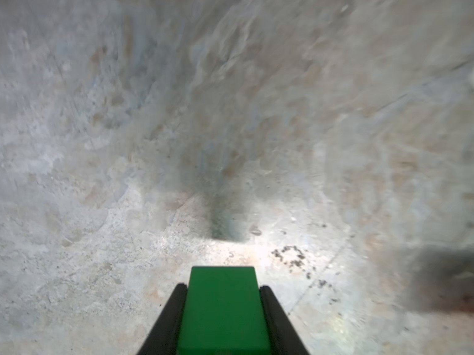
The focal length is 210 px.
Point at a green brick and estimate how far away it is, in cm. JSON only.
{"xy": [223, 322], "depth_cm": 7.2}
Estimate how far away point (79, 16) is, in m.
0.119
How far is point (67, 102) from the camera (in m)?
0.132
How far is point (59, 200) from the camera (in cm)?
14.9
